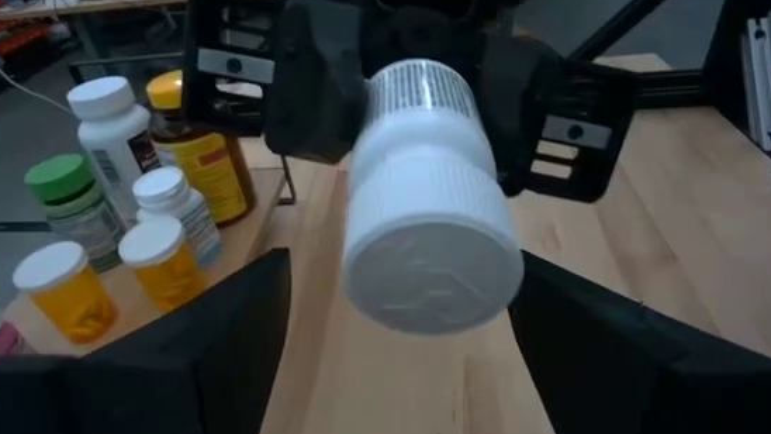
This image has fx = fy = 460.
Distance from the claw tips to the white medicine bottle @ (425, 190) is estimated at 35 mm.
